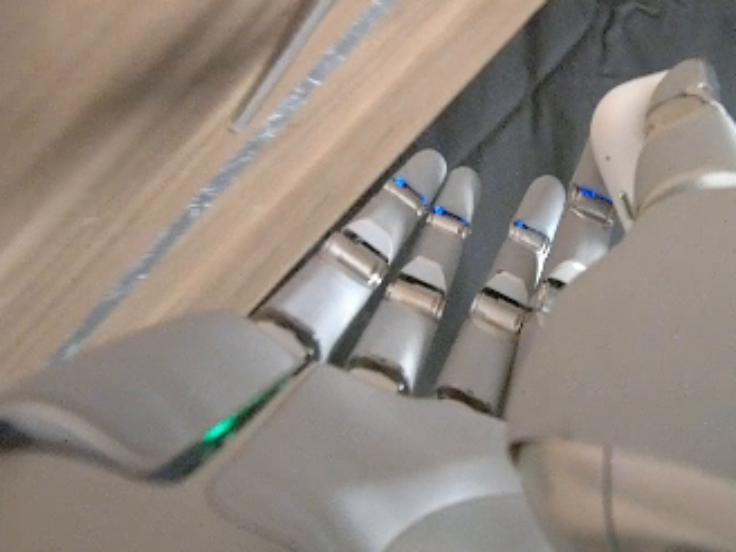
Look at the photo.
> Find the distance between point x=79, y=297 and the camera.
~283mm.
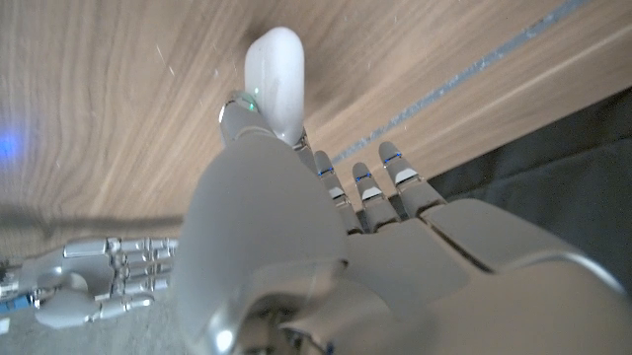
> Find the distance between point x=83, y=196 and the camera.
~317mm.
